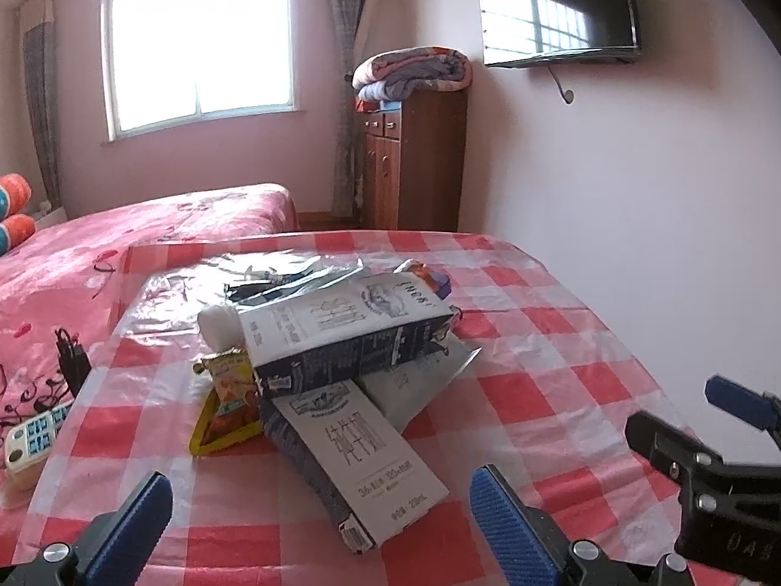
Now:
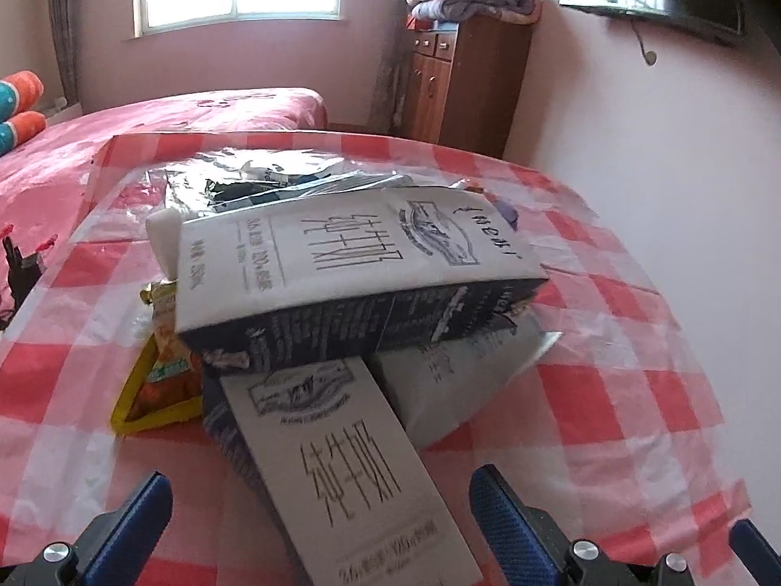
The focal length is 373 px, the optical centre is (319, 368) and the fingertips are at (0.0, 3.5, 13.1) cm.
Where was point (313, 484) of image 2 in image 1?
[335, 445]
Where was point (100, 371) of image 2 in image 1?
[172, 420]
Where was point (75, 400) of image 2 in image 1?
[154, 440]
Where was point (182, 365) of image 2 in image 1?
[240, 402]
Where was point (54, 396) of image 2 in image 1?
[135, 440]
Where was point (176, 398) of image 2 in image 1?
[237, 425]
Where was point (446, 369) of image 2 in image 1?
[405, 380]
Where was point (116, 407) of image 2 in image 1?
[192, 438]
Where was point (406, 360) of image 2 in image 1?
[379, 378]
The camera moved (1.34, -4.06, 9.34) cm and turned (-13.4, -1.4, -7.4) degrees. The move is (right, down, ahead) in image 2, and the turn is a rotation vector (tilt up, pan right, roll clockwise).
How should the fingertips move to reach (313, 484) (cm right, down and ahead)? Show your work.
Match in image 1: (335, 445)
Lens distortion: small
Corrected for the turn = (335, 445) rotated by (13.4, 1.4, 7.4) degrees = (339, 359)
Shift in y = 359 - 484 = -125 px
Pixels from centre = 359 - 368 = -9 px
Depth = (focal length · move down - pixels from centre · move ahead) / shift = (373 · (-4.06) - (-9) · 9.34) / (-125) = (-1514.38 - (-84.06)) / (-125) = -1430.32 / (-125) = 11.4 cm
Right of the camera ≈ -0.2 cm
Down from the camera ≈ 3.7 cm
From the fingertips = (right, down, depth) - fingertips = (-0.2, 3.7, 11.4) - (0.0, 3.5, 13.1) = (-0.2, 0.2, -1.7) cm
Between the fingers? yes
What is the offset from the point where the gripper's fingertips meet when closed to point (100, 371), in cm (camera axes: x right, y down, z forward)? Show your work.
Match in image 1: (172, 420)
Lens distortion: too large to triangulate
Depth ≈ 18.2 cm
Right of the camera ≈ -12.2 cm
Down from the camera ≈ 0.1 cm
From the fingertips = (right, down, depth) - fingertips = (-12.2, 0.1, 18.2) - (0.0, 3.5, 13.1) = (-12.2, -3.4, 5.1) cm
Between the fingers? no
